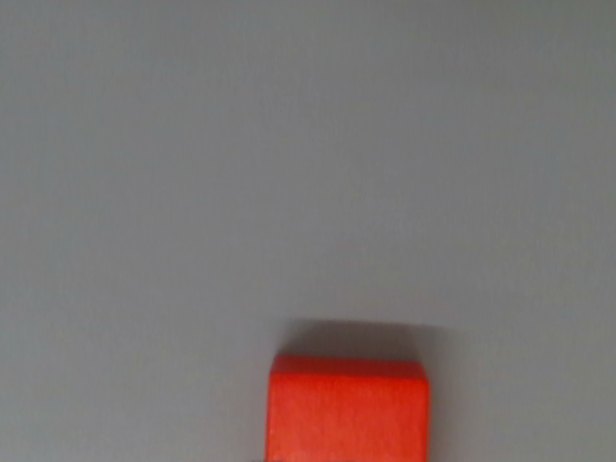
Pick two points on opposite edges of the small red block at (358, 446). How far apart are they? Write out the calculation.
Actual size ≈ 4.4 cm
Endpoints: (265, 442), (425, 449)
Apparent size = √((425 - 265)² + (449 - 442)²) = 160 px
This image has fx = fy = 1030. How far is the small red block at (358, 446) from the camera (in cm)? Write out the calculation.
Depth = focal length × actual size / apparent size = 1030 × 4.4 / 160 = 28.3 cm
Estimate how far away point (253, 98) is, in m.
0.302
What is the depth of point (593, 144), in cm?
30.0
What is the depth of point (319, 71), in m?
0.301
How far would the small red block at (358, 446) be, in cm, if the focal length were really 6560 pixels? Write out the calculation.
Depth = focal length × actual size / apparent size = 6560 × 4.4 / 160 = 180.4 cm
